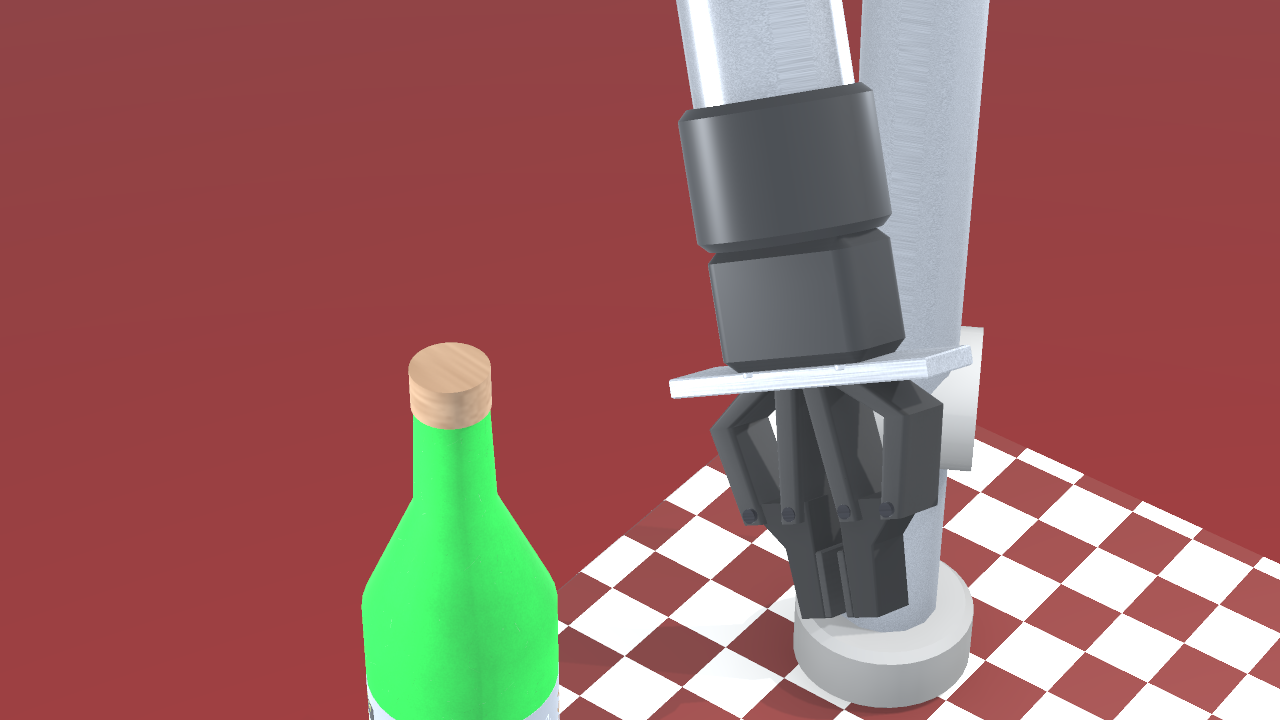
The depth of the bottle near (458,571) is 114 cm.
The point at (1046,16) and the bottle near (458,571) are 241 cm apart.
From the lens, the point at (779,64) is about 87 cm away.
The distance between the lens and the point at (372,185) is 318 cm.
The picture puts the point at (1147,454) at a depth of 283 cm.
A string stretched from the point at (978,589) to the point at (902,637) would measure 9 cm.
Comparing the point at (1046,16) with the point at (729,629), the object at greater depth is the point at (1046,16).
The distance from the camera to the point at (978,589) is 146 cm.
